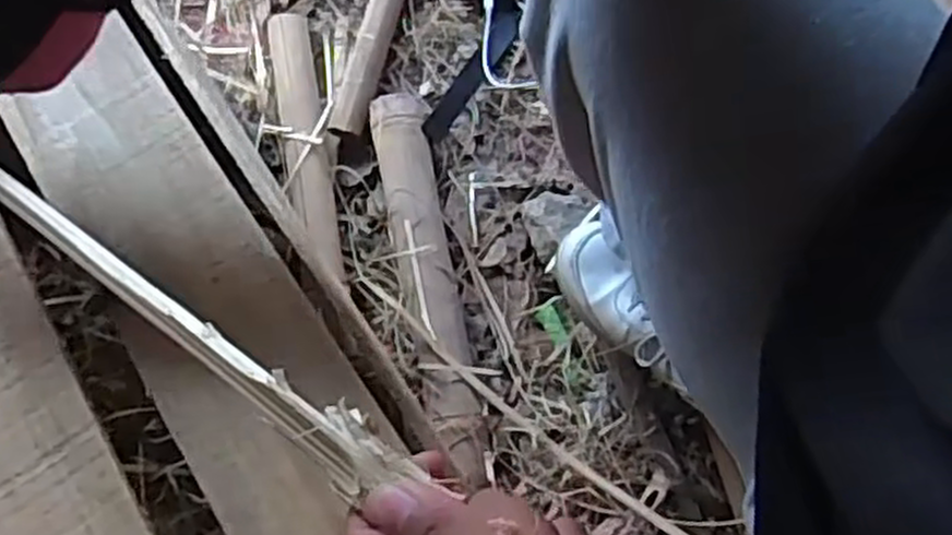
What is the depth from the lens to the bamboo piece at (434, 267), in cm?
84.8
